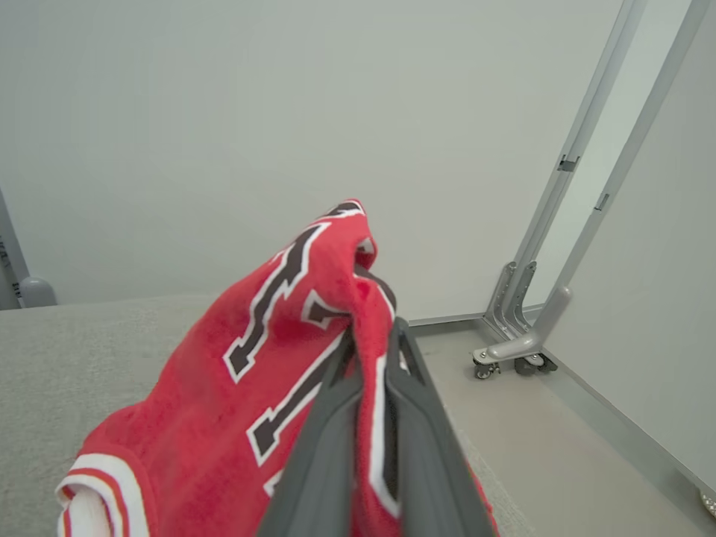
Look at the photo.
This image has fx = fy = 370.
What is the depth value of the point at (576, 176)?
Maybe 80.2cm.
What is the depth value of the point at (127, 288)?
Maybe 60.4cm.
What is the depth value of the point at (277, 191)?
Maybe 59.7cm.
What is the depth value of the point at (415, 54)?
Maybe 55.2cm.
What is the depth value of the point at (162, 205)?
Maybe 55.0cm.
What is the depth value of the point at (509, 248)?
Maybe 87.2cm.
